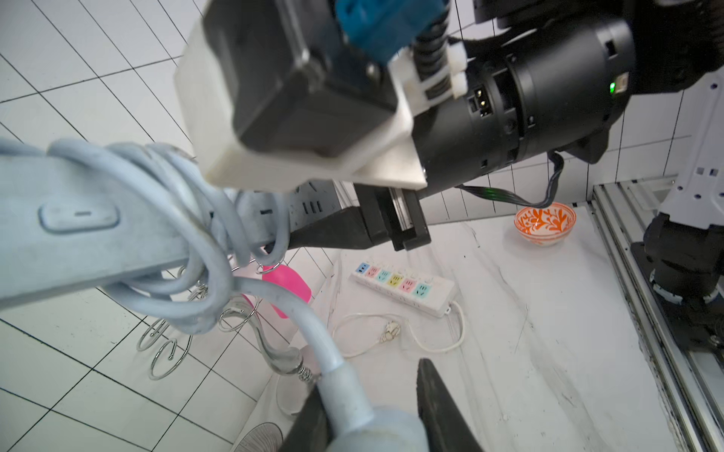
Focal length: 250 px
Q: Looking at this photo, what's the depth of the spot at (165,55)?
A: Its depth is about 48.9 centimeters.
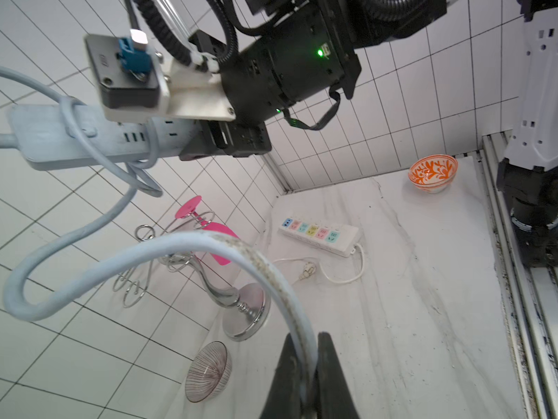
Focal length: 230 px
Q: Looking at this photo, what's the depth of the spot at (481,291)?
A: Its depth is about 37.9 centimeters.
